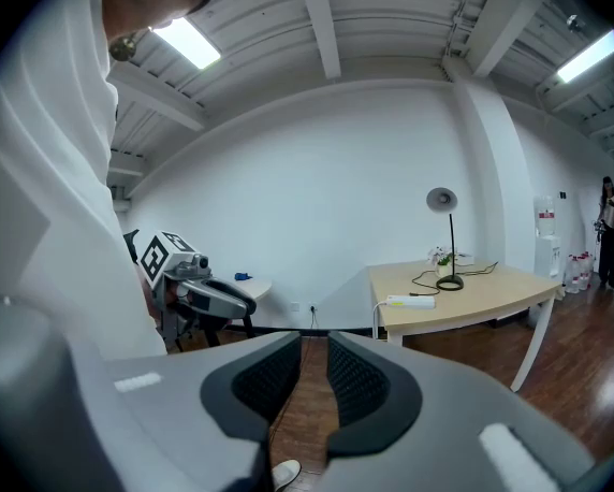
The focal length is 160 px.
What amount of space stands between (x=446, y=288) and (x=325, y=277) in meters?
1.050

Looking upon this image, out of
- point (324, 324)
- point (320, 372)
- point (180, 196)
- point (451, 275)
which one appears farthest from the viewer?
point (180, 196)

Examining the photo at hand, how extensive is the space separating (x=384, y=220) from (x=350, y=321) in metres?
1.042

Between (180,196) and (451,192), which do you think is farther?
(180,196)

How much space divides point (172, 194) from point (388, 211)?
9.791 ft

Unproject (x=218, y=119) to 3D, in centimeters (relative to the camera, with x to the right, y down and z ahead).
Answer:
(-121.9, -173.4, 177.0)

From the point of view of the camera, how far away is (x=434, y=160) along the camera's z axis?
1160mm

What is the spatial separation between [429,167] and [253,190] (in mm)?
1760

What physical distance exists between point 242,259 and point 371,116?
203.1 centimetres

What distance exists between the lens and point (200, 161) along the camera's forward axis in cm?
188.7

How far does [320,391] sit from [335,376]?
1250 millimetres

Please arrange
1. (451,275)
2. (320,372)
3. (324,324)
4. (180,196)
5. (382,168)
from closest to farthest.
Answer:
(451,275), (320,372), (382,168), (324,324), (180,196)

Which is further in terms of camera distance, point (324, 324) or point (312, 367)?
point (324, 324)

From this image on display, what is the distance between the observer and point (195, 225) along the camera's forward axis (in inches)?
77.74

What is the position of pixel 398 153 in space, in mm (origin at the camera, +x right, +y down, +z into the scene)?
(828, -860, 1252)

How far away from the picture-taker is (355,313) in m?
1.488

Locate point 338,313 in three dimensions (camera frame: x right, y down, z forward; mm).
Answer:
(318, 679, 1541)

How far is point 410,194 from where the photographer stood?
1.261m

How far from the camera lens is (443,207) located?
24.92 inches

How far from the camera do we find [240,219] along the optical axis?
1.750 meters

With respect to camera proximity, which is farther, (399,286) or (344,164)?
(344,164)

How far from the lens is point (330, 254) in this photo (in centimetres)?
151.4

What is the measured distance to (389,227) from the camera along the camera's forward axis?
4.395ft
